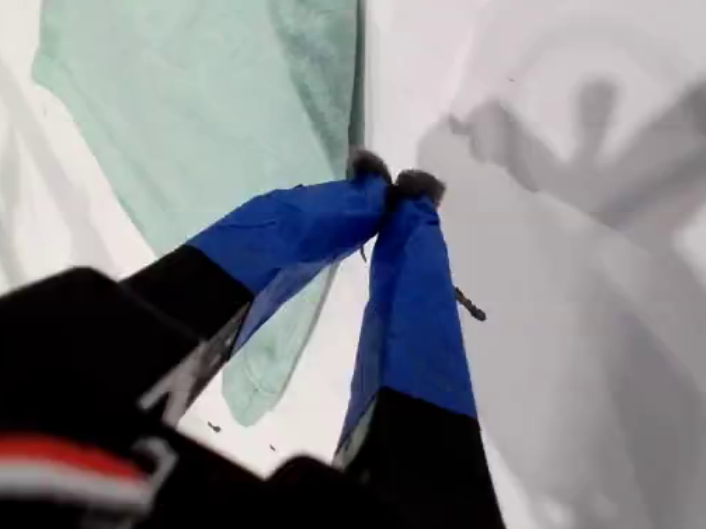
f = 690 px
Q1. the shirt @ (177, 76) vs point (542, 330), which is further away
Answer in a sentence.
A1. Of the shirt @ (177, 76) and point (542, 330), the more distant from the viewpoint is the shirt @ (177, 76).

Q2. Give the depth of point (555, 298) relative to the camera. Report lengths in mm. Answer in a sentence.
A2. The distance from the camera to point (555, 298) comes out to 184 millimetres.

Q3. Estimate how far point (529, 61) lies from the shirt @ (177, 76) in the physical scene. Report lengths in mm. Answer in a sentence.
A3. As the crow flies, the shirt @ (177, 76) to point (529, 61) is 167 millimetres.

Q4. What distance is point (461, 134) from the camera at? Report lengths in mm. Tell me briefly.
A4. Point (461, 134) sits 197 millimetres from the camera.

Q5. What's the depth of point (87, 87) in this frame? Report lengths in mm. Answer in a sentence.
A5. From the viewpoint of this photo, point (87, 87) is 349 millimetres away.

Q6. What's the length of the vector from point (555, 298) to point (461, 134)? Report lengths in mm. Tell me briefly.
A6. The distance separating point (555, 298) and point (461, 134) is roughly 54 millimetres.

